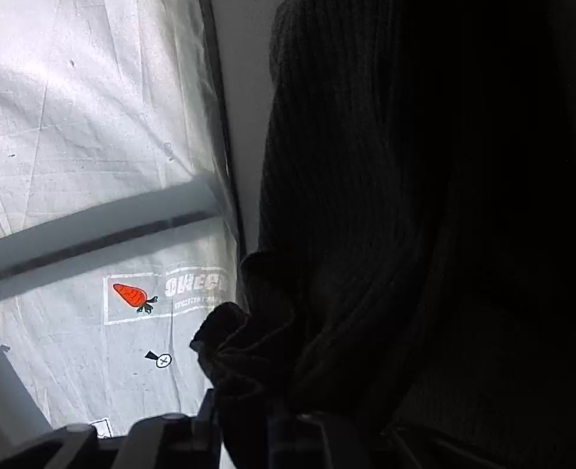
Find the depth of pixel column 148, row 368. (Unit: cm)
62.2
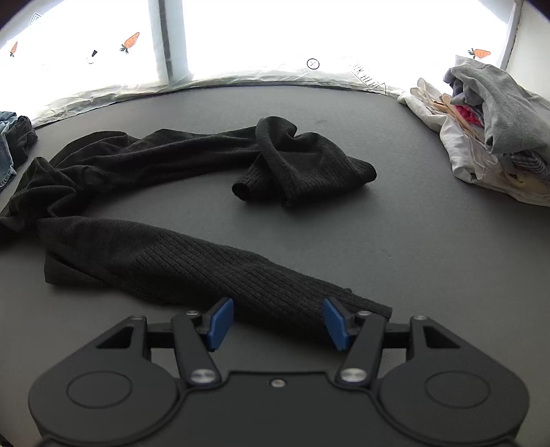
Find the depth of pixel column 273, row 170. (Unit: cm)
24.6
